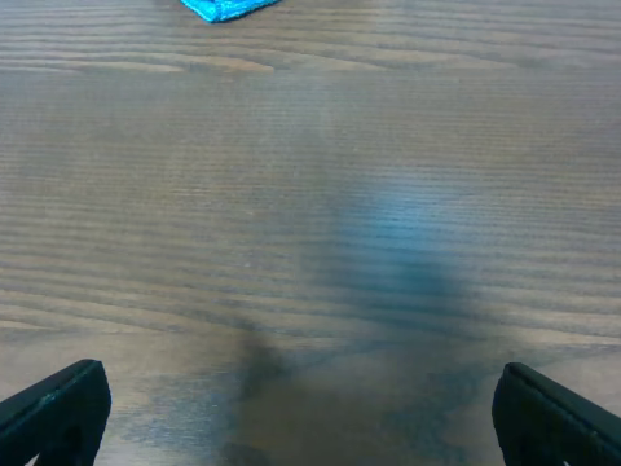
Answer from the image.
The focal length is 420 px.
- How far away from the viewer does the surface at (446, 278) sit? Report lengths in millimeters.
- 200 mm
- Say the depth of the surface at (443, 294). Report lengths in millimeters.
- 197 mm
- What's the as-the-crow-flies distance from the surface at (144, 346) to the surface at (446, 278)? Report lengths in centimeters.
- 14.3 cm
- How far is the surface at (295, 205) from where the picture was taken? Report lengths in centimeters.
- 22.3 cm
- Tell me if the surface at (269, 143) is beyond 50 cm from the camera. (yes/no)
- no
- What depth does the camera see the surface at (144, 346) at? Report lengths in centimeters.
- 18.6 cm
